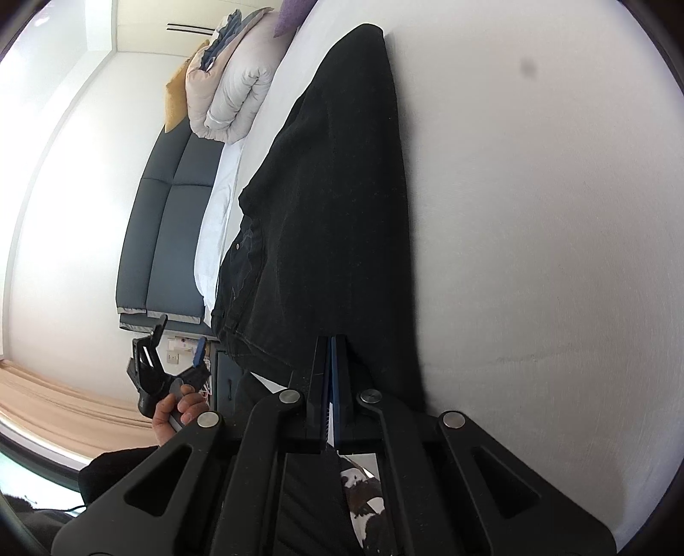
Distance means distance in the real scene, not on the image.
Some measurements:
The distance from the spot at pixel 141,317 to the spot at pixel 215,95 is 134.4 centimeters.
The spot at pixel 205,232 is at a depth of 125.7 centimeters.
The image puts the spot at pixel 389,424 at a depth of 6.7 centimeters.
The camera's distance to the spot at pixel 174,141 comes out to 147.2 centimeters.
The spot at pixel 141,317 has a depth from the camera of 130.0 centimeters.
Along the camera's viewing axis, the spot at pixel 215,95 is 85.7 centimeters out.
